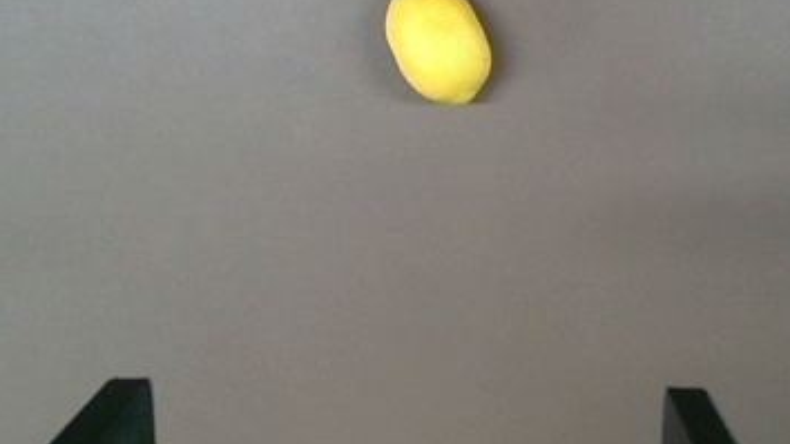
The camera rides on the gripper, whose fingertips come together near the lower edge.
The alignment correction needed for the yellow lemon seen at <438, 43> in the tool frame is 0.3 in to the left and 2.6 in up.
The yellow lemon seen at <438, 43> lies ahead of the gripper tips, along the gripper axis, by 15.7 in.
